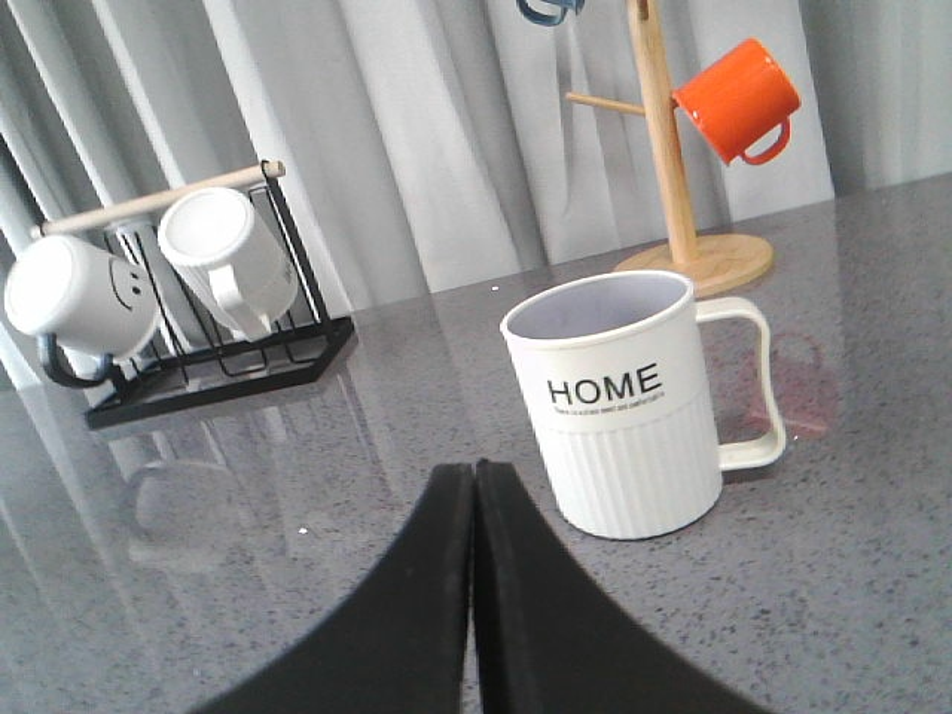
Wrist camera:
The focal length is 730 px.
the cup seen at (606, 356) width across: 0.102 m
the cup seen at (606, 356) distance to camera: 0.281 m
